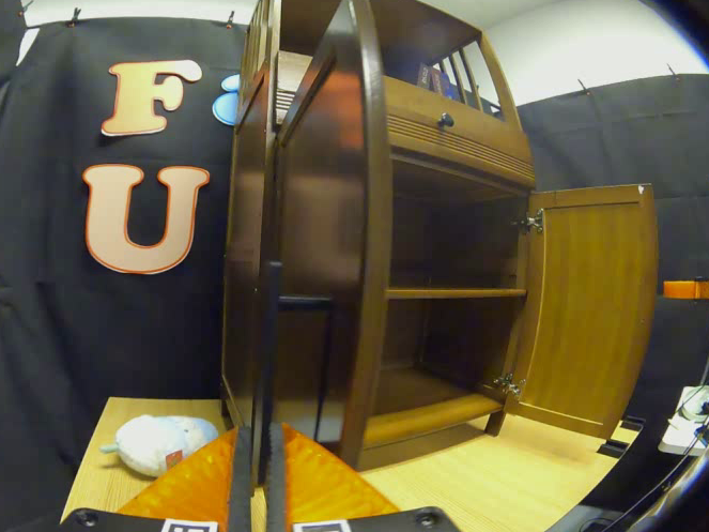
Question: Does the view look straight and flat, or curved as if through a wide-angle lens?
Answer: Curved, like a wide-angle lens

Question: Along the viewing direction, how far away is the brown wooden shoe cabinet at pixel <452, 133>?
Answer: about 21.6 inches

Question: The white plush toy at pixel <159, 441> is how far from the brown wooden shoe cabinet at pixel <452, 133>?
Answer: about 29.5 inches

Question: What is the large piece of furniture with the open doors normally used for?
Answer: Storing things

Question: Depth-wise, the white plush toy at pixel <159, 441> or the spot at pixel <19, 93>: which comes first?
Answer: the white plush toy at pixel <159, 441>

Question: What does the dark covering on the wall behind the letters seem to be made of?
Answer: It seems to be made of black fabric.

